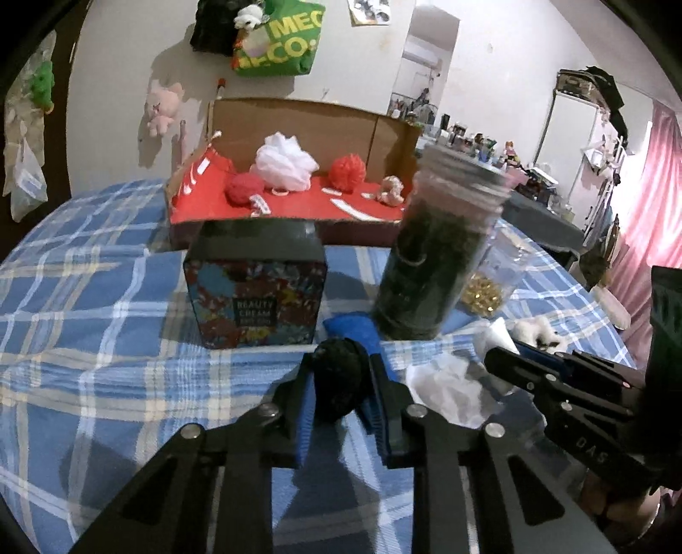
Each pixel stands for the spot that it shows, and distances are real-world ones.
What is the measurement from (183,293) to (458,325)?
8.60 inches

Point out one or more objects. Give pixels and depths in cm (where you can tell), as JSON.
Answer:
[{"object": "blue plaid tablecloth", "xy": [106, 298]}, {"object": "patterned tin box", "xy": [255, 293], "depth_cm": 12.1}, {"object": "green bag", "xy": [281, 38]}, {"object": "red mesh puff", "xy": [348, 170]}, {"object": "white mesh puff", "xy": [285, 162]}, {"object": "red yarn ball", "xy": [245, 189], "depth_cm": 27.8}]

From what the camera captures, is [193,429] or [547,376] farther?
[547,376]

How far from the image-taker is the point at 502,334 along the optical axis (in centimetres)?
14.9

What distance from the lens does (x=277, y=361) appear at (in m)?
0.140

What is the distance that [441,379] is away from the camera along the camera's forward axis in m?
0.150

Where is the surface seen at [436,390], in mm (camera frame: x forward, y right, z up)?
(145, 58, -57)

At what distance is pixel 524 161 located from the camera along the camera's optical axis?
1.430 meters

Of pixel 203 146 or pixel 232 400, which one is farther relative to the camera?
pixel 203 146

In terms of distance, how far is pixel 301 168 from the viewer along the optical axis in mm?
334

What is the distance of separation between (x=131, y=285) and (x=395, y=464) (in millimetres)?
213

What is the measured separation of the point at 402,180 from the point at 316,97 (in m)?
0.900

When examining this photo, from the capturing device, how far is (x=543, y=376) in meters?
0.113

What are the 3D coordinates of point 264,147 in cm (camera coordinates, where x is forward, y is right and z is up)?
(32.3, -11.2, 21.5)

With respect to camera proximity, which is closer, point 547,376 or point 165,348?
point 547,376

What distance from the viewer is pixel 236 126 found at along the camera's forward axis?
33.1 cm

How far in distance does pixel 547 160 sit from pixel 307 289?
7.281 ft

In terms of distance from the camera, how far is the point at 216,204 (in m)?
0.256
